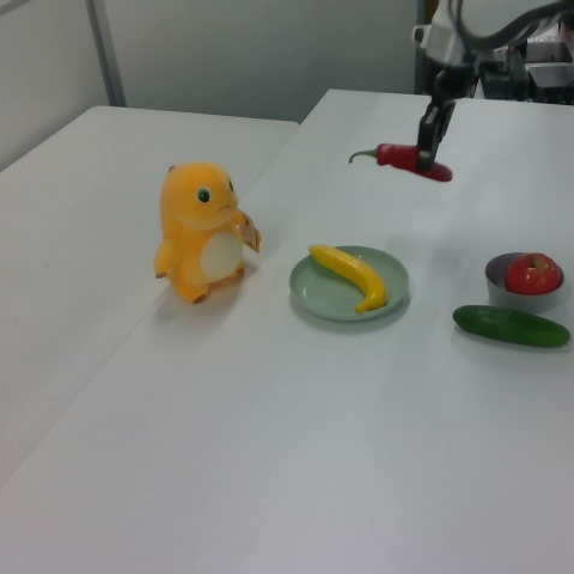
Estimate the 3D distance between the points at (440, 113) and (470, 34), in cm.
18.4
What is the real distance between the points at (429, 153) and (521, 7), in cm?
30.9
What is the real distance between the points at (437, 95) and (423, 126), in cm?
5.1
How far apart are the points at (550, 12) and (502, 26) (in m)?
0.060
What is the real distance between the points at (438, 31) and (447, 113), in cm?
13.0
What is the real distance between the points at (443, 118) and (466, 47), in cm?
12.2
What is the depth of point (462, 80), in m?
1.123
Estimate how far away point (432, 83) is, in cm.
113.4
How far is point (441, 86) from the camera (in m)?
1.126
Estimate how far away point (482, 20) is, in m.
0.950
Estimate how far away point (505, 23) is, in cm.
94.0
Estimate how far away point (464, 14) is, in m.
0.966
